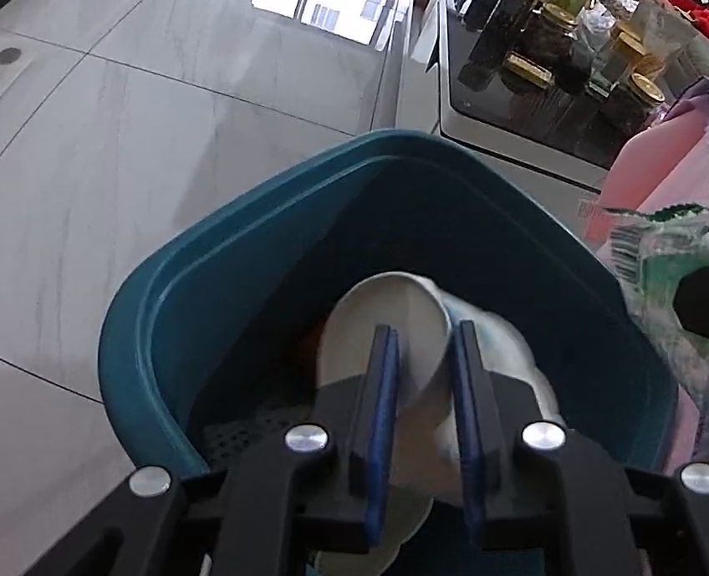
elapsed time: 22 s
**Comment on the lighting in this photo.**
Bright floor, dim inside the bin

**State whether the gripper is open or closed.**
Partly open

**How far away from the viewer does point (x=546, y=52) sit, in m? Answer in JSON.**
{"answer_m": 0.895}

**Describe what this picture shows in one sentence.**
A black gripper reaches over a teal plastic bin with a white cup-like item and other things inside, on a pale tiled floor near a dark surface holding jars.

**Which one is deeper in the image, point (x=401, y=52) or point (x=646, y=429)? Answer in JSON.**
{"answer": "point (x=401, y=52)"}

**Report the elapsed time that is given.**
The elapsed time is 22 seconds.

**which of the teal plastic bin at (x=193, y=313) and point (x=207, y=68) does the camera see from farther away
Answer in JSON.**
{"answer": "point (x=207, y=68)"}

